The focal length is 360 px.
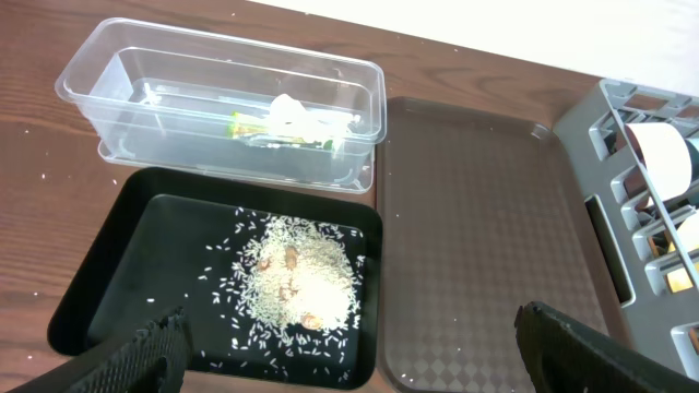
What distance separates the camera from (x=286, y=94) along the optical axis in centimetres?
47.4

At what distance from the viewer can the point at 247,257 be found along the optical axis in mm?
379

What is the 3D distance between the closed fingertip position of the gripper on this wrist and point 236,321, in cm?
28.6

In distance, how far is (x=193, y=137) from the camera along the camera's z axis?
0.37m

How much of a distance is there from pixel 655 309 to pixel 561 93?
0.42 meters

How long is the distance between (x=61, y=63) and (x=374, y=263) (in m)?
0.50

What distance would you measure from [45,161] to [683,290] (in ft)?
2.30

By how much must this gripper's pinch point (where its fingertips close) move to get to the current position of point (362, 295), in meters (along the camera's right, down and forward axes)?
(0.012, 0.071, 0.286)

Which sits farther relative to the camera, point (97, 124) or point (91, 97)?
point (97, 124)

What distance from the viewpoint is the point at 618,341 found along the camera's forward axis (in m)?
0.40

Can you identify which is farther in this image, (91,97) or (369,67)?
(369,67)

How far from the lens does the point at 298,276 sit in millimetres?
372

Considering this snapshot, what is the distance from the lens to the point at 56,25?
0.51 m

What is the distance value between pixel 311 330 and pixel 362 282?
7.4 centimetres

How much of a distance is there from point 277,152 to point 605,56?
67.4cm

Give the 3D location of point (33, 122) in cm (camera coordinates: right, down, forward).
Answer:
(-38.2, -8.9, 42.0)

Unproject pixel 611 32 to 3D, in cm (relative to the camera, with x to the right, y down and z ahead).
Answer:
(46.8, -29.9, 63.4)

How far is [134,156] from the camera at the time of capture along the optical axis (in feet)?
1.34

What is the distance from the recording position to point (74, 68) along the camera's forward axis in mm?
345

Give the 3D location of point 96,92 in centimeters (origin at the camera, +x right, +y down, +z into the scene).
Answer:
(-26.9, -11.1, 37.0)

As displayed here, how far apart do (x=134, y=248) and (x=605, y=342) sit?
402 mm

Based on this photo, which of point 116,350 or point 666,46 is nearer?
point 116,350

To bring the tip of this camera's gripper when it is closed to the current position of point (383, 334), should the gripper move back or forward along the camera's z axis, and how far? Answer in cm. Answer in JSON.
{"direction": "forward", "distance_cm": 26.9}

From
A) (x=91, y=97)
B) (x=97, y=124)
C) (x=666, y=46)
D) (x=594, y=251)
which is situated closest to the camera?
(x=91, y=97)

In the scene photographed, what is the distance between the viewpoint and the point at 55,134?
1.367 ft

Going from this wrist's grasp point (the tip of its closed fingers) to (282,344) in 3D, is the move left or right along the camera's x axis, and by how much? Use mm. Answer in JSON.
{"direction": "left", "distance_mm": 66}

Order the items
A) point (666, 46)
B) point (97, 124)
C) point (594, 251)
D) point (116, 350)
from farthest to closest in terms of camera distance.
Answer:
point (666, 46) → point (594, 251) → point (97, 124) → point (116, 350)
